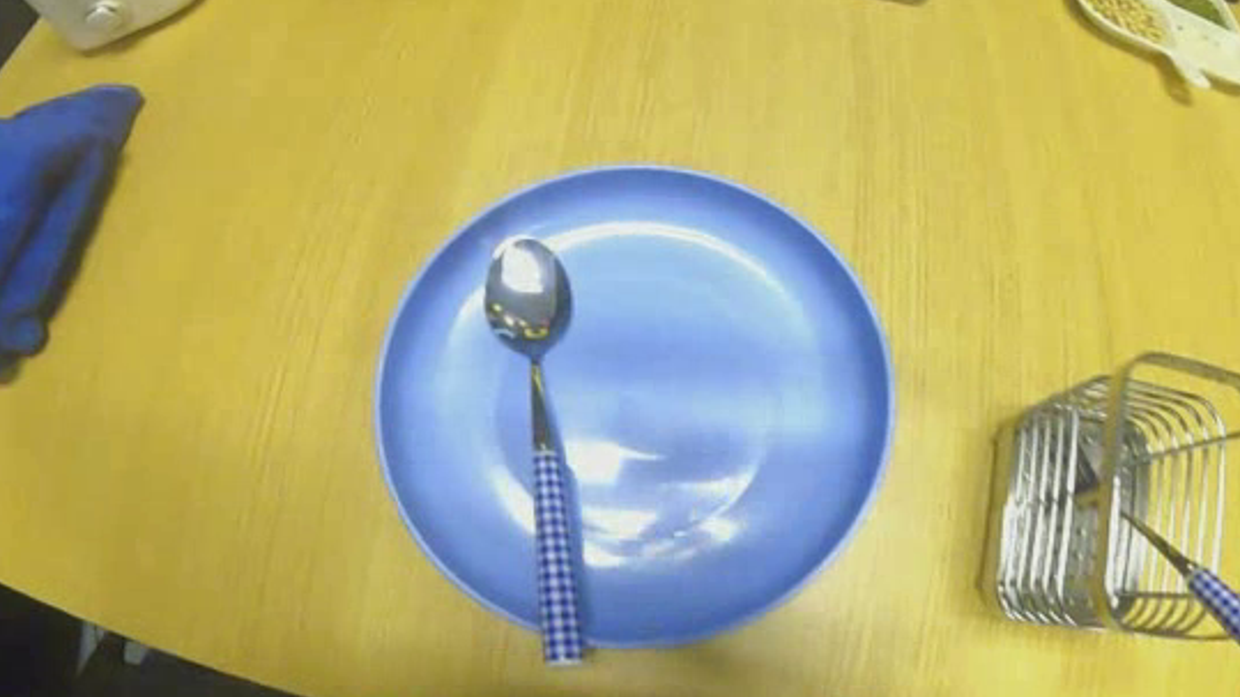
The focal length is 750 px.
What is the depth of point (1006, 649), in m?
0.29
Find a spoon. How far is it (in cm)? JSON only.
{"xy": [521, 274], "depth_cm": 29.6}
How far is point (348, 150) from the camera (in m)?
0.34
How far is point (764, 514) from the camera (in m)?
0.29
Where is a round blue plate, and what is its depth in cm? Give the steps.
Location: (716, 360)
Opposite edges: (376, 406), (891, 406)
Apparent size = 891 − 376 = 515 px
True size ≈ 20.3 cm
Depth = focal length × true size ÷ apparent size = 750 × 20.3 ÷ 515 = 29.6 cm
